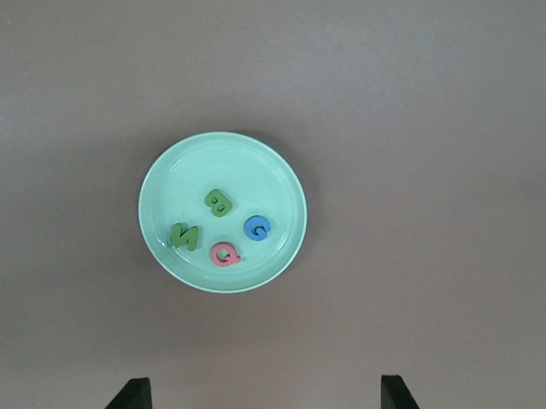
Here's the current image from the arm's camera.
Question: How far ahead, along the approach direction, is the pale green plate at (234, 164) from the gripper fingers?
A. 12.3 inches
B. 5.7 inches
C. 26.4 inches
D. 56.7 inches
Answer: A

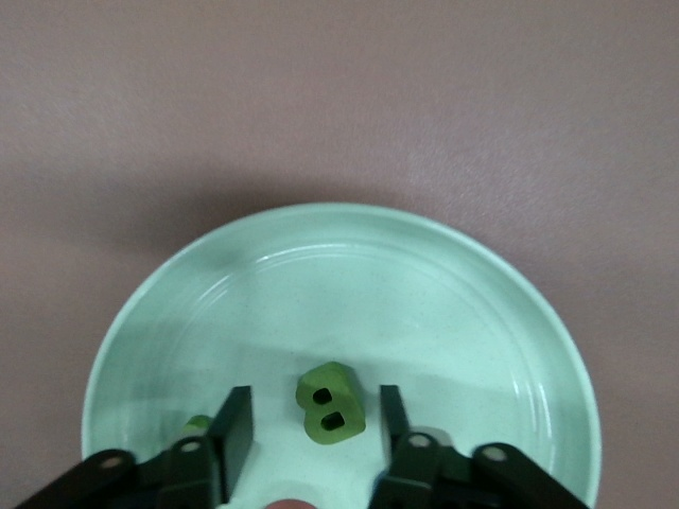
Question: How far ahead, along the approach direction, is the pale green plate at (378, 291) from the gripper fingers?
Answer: 0.4 inches.

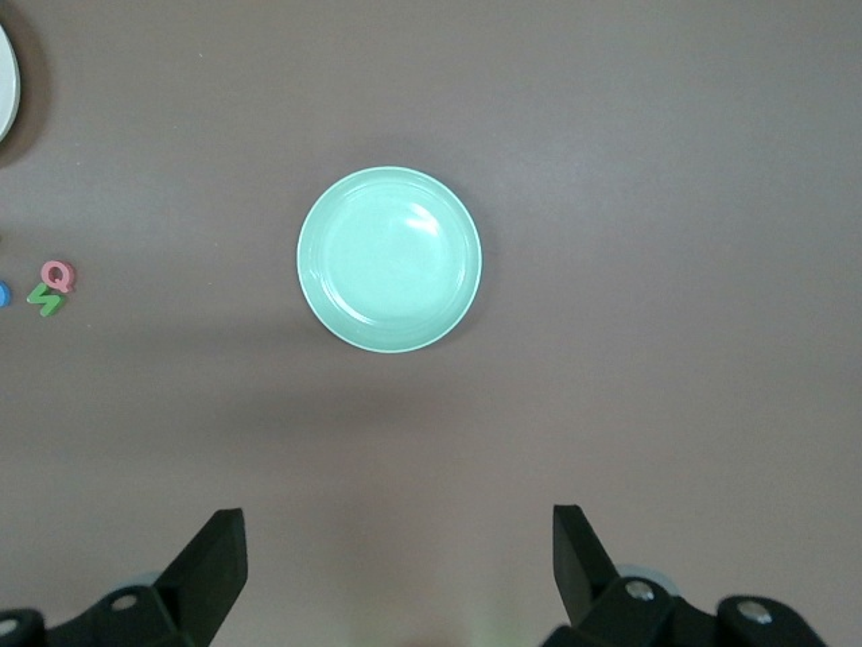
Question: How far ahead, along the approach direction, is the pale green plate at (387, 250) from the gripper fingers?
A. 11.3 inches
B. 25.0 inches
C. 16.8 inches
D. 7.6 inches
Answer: C

